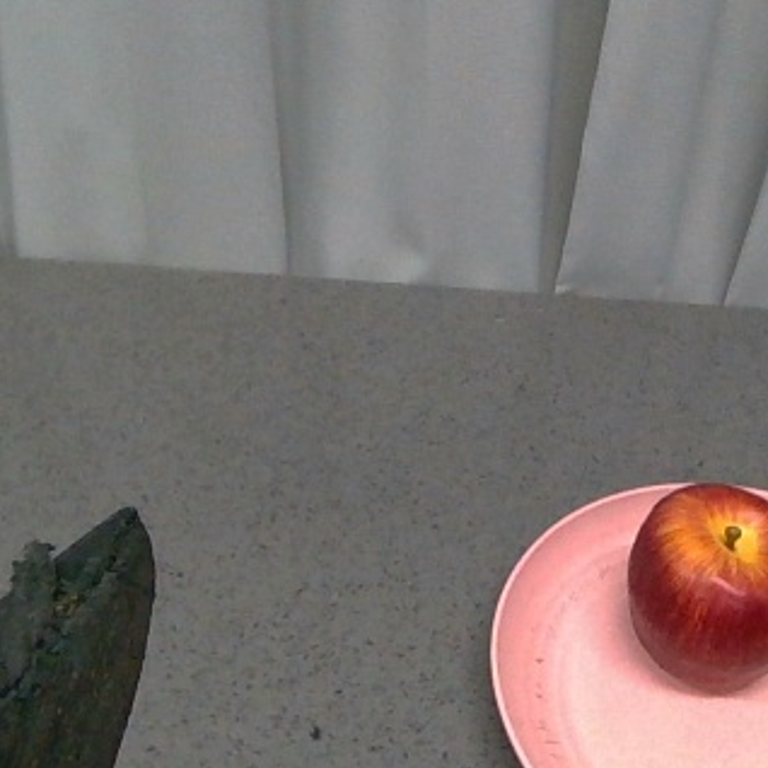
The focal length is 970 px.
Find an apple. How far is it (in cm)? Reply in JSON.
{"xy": [723, 566], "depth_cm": 38.6}
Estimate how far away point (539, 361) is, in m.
0.644
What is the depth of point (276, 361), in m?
0.625
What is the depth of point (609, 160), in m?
0.648
